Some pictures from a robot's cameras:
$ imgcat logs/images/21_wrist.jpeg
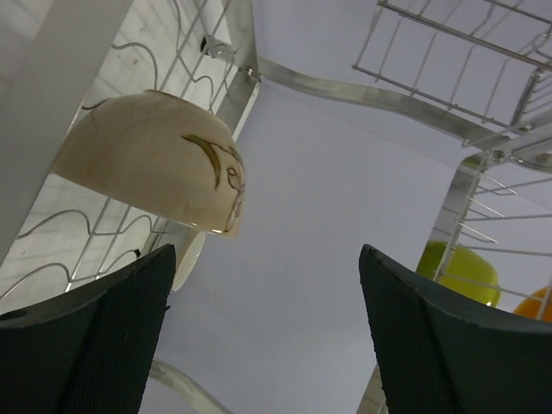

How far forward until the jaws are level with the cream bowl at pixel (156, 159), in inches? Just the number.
1.8
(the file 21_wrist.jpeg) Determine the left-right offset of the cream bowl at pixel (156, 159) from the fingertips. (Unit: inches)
left 2.0
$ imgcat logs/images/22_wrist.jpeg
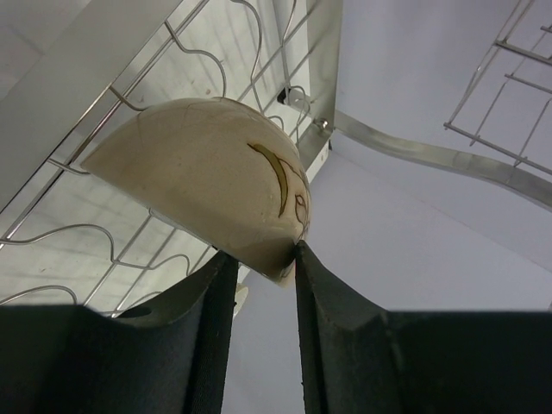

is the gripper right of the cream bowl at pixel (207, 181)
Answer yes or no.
yes
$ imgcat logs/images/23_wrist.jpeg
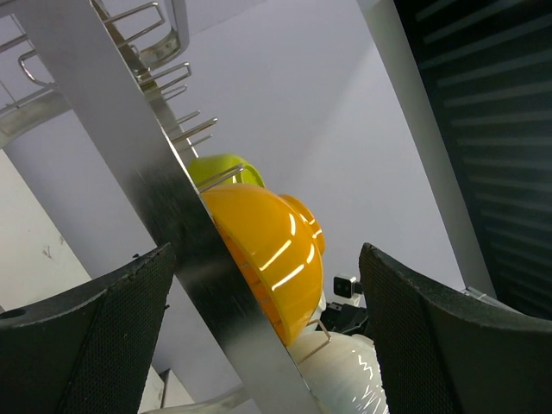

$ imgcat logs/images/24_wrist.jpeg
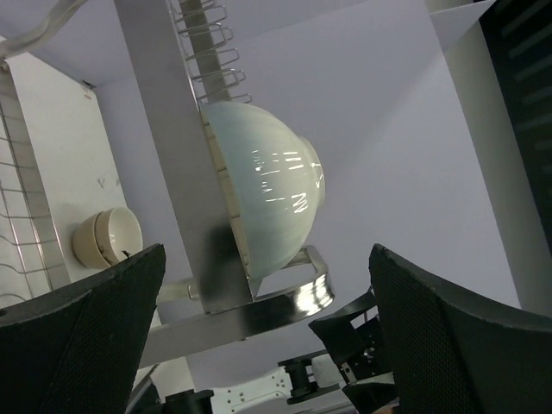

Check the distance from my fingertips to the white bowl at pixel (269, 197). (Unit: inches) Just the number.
1.6
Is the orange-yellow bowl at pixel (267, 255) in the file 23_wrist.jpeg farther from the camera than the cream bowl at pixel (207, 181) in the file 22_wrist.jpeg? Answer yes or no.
yes
